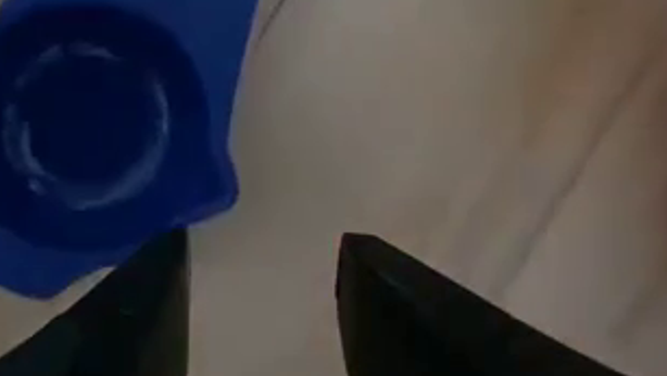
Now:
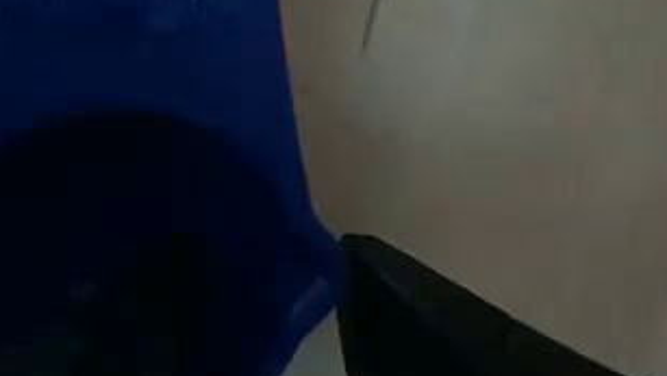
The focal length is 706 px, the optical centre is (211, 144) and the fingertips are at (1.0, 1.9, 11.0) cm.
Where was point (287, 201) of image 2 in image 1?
[213, 131]
